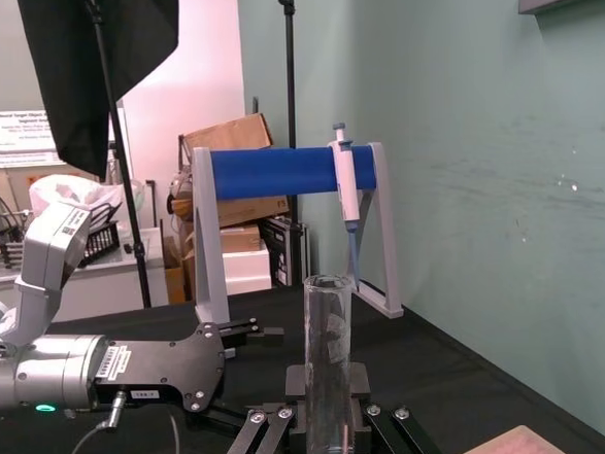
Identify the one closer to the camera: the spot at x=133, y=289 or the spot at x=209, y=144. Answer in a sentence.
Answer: Between the spot at x=133, y=289 and the spot at x=209, y=144, the lens is nearest to the spot at x=133, y=289.
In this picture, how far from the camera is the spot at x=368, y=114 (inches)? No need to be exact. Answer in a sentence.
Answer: The picture puts the spot at x=368, y=114 at a depth of 50 inches.
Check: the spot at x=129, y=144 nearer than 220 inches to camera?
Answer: yes
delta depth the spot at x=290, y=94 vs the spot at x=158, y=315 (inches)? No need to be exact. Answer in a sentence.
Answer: Seen from the camera, the spot at x=290, y=94 lies further off than the spot at x=158, y=315 by about 16 inches.
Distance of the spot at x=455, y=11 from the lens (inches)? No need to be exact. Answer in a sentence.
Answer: The spot at x=455, y=11 appears at a camera distance of 35 inches.
